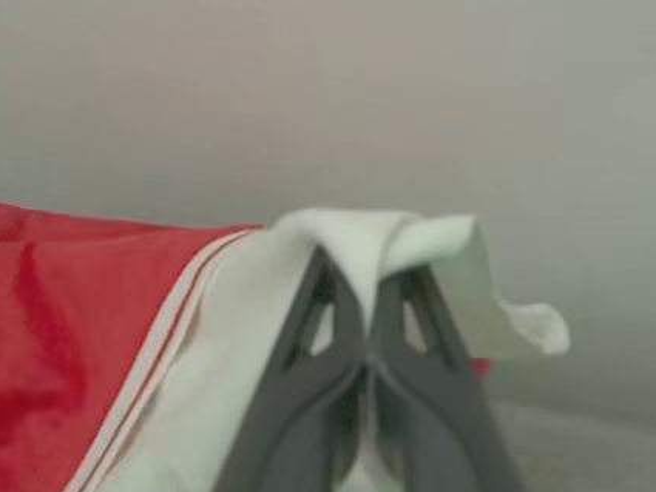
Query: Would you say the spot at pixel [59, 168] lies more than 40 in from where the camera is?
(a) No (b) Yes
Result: (a)
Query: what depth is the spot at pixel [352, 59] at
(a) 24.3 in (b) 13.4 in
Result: (b)
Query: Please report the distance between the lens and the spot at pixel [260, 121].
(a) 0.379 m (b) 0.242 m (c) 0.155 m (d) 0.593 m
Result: (a)
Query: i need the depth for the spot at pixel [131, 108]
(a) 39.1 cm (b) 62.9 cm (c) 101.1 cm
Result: (a)
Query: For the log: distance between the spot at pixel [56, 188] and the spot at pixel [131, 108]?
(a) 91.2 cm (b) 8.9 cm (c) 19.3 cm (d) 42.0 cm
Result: (b)
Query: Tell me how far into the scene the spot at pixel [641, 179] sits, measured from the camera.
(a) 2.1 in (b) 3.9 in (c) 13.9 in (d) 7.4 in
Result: (c)
